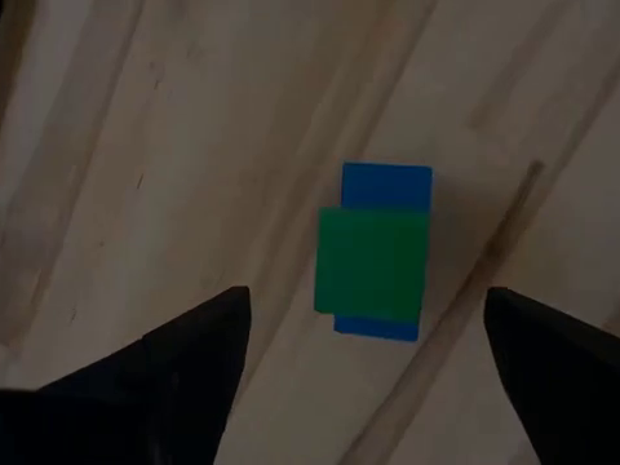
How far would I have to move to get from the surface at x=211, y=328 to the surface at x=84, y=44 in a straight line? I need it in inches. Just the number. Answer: 6.9
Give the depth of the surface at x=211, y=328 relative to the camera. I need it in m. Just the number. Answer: 0.081
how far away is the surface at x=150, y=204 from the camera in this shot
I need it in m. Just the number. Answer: 0.196
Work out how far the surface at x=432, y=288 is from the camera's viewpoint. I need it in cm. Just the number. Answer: 17.0
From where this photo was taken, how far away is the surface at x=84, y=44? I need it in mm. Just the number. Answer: 194
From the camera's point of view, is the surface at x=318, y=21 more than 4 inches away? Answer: Yes.
